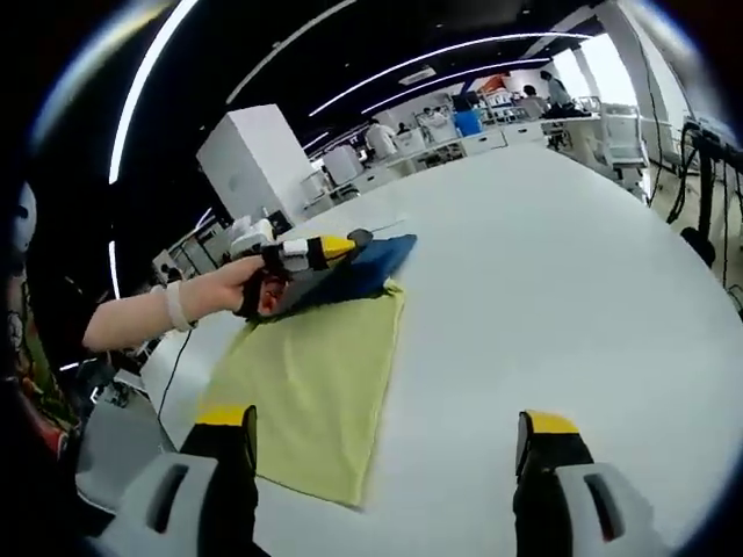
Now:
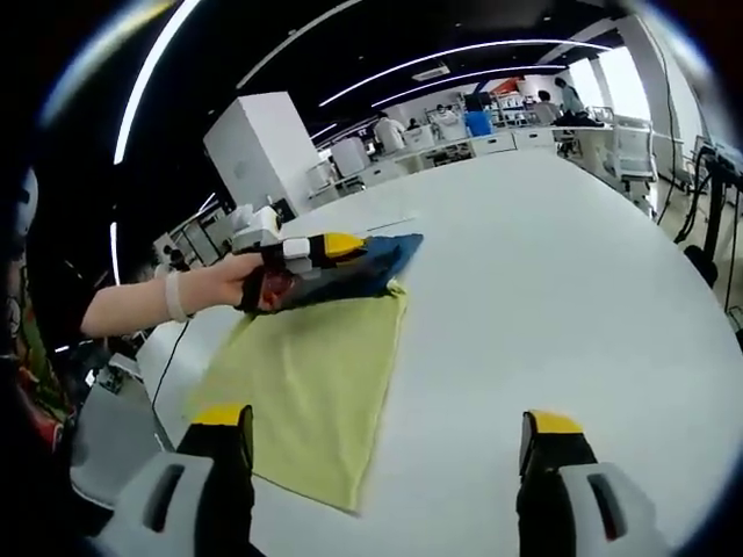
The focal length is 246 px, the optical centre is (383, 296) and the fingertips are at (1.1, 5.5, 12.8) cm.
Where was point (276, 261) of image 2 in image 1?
[277, 263]
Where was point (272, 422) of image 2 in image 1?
[276, 425]
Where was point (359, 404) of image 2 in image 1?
[360, 400]
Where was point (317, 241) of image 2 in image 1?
[314, 243]
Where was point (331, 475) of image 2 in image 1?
[335, 471]
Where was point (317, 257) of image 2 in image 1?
[315, 257]
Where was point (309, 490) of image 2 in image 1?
[312, 488]
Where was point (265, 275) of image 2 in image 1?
[263, 282]
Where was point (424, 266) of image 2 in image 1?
[420, 265]
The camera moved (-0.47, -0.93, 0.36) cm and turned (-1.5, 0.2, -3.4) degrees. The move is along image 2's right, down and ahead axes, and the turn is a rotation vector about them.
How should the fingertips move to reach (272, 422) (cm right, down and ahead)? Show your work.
In image 1: (276, 425)
Lens distortion: too large to triangulate
Estimated depth ≈ 20.2 cm
Right of the camera ≈ -11.0 cm
Down from the camera ≈ 12.6 cm
From the fingertips = (right, down, depth) - fingertips = (-11.0, 12.6, 20.2) - (1.1, 5.5, 12.8) = (-12.1, 7.1, 7.4) cm
Between the fingers? no
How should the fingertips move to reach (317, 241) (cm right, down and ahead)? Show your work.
In image 1: (314, 243)
Lens distortion: small
With the camera's turn undone = (314, 243) rotated by (1.5, -0.2, 3.4) degrees = (316, 232)
Disparity in y = 232 - 241 = -9 px, too small to triangulate
Estimated depth ≈ 29.8 cm
Right of the camera ≈ -8.4 cm
Down from the camera ≈ -6.9 cm
From the fingertips = (right, down, depth) - fingertips = (-8.4, -6.9, 29.8) - (1.1, 5.5, 12.8) = (-9.5, -12.4, 17.0) cm
Between the fingers? no
